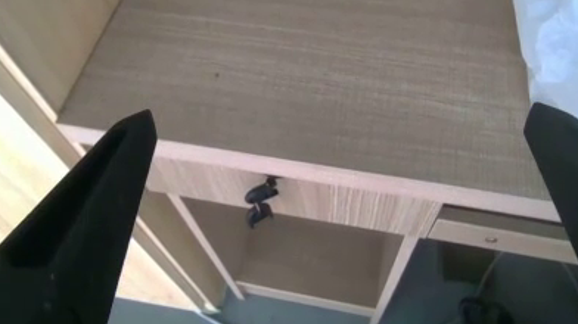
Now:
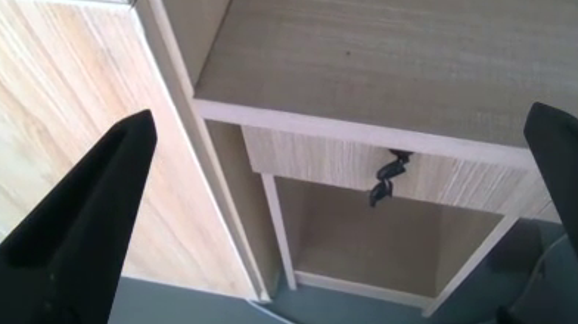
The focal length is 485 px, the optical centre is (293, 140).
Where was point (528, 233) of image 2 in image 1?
hidden
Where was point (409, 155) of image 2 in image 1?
[276, 179]
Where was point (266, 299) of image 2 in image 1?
[212, 310]
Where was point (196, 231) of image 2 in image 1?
hidden
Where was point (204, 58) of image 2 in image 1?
[72, 81]
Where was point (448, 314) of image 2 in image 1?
[393, 323]
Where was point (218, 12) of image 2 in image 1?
[90, 34]
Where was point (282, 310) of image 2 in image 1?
[230, 320]
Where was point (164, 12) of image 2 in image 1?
out of view
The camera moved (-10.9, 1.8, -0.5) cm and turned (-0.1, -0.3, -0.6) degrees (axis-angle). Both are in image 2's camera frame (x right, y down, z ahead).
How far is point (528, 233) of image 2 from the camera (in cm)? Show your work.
Match in image 1: hidden, so can't triangulate
Depth by eye ≈ 107.4 cm
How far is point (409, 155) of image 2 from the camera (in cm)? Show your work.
Match in image 1: (276, 179)
Lens distortion: small
Without the rotation = (276, 179) rotated by (0.1, 0.3, 0.6) degrees = (278, 178)
Parallax in x = 278 - 409 = -131 px
Pixels from centre = 278 - 293 = -15 px
Depth = (focal length * move right - pixels from centre * move ahead) / parallax = (485 * (-10.9) - (-15) * (-0.5)) / (-131) = (-5286.5 - 7.5) / (-131) = -5294 / (-131) = 40.4 cm
